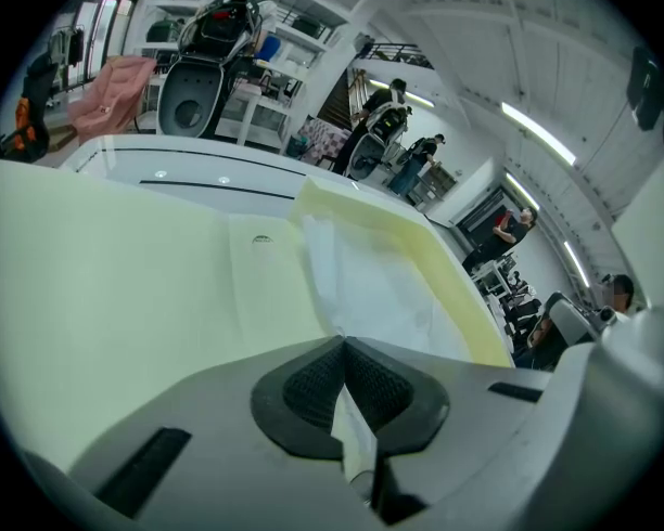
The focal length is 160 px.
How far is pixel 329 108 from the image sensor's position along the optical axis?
3.177 meters

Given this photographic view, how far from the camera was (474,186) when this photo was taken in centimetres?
323.2

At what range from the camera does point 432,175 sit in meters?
3.437

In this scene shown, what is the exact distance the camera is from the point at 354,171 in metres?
1.543

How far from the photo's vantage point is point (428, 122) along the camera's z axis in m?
2.984

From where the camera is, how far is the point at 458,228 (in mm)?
5250

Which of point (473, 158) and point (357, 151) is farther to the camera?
point (473, 158)

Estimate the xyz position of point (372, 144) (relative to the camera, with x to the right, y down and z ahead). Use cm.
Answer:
(38.0, -115.8, 132.1)

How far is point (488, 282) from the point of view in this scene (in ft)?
8.312

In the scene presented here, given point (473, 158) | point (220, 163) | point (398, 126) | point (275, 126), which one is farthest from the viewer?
point (473, 158)

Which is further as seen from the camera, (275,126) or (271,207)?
(275,126)

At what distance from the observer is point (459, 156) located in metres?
2.819

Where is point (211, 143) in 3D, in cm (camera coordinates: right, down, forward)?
(-18.2, -17.9, 17.8)

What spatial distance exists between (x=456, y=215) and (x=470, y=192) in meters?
1.109

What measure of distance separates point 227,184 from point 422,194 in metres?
4.562

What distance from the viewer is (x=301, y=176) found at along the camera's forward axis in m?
0.245

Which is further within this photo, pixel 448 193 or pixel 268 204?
pixel 448 193

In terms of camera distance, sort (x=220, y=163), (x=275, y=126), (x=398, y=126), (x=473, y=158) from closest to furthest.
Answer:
(x=220, y=163) → (x=398, y=126) → (x=275, y=126) → (x=473, y=158)

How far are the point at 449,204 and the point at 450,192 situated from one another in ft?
1.596

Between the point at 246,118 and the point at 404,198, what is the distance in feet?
12.993

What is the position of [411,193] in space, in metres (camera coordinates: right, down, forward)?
(2.175, -1.978, 3.979)

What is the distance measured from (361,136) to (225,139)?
1569mm

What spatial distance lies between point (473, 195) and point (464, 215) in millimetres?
1256
